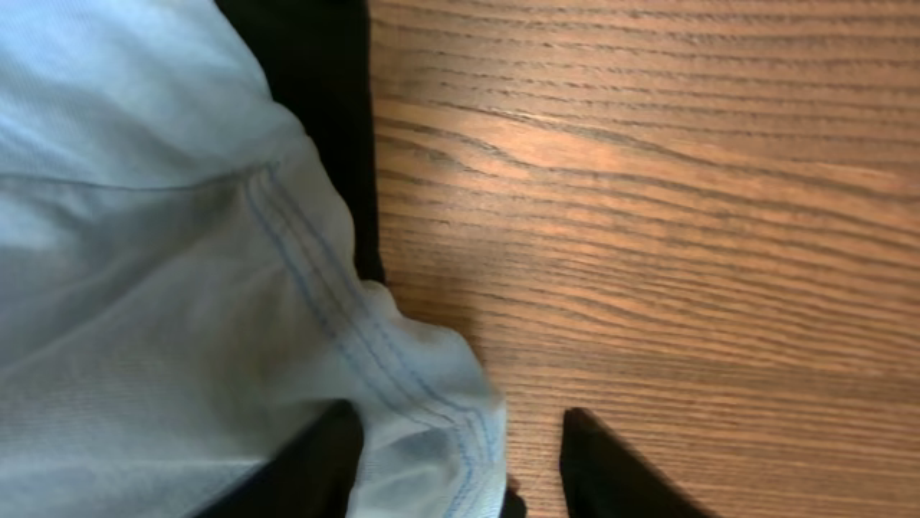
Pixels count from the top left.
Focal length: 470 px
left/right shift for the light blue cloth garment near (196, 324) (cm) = left by 7.4
